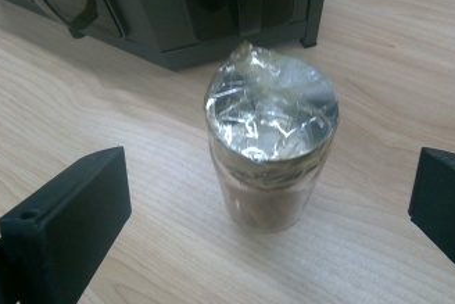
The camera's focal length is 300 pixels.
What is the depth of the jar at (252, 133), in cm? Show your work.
Real size: about 4.9 cm
Edge pixels: (206, 115), (323, 162)
Size in the image = sqrt((323 - 206)^2 + (162 - 115)^2) = 126 px
Depth = focal length * real size / size in the image = 300 * 4.9 / 126 = 11.7 cm
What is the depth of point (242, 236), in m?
0.191
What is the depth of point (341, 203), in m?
0.197
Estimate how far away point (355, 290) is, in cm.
17.1
